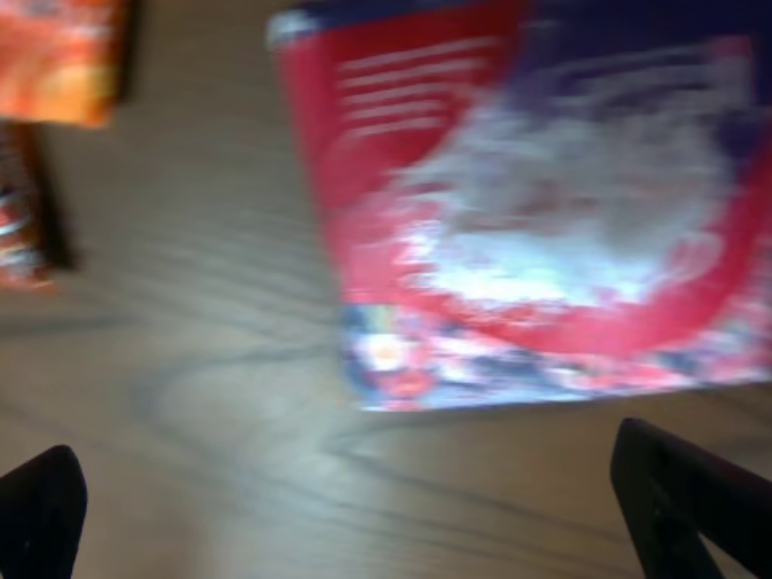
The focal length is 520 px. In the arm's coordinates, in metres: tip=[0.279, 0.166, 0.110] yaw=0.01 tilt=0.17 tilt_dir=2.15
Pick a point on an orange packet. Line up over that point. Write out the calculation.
Orange packet: at (13, 58)
Where the gripper would land: (354, 338)
Gap right in the image: about -0.104 m
Gap up in the image: about 0.082 m
Image right, in the arm's axes = (cos(yaw), sin(yaw)) = (cos(0.01), sin(0.01)) = (1.000, 0.010)
Image up, in the arm's axes = (-sin(yaw), cos(yaw)) = (-0.010, 1.000)
Move = gap right * image right + gap up * image up = -0.104 * (1.000, 0.010) + 0.082 * (-0.010, 1.000) = (-0.105, 0.081) m
Goal = tip + move = (0.279, 0.166) + (-0.105, 0.081) = (0.174, 0.247) m
Length of the move = sqrt((-0.105)^2 + 0.081^2) = 0.133 m
Lined up before moving (within 0.02 m)? 0.133 >= 0.02, so no
